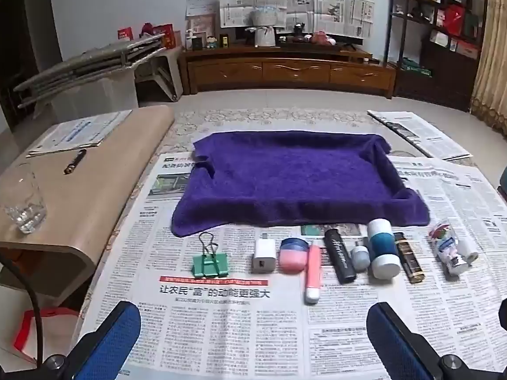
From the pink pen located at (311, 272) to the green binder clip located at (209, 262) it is 12.2 cm.
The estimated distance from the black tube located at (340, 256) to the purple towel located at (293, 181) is 16.8 cm.
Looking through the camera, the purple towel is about 44.2 cm away.
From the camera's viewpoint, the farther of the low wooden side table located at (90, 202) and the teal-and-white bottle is the low wooden side table.
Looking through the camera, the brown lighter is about 31.8 cm away.
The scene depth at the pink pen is 31.0 cm.
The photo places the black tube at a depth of 32.5 cm.
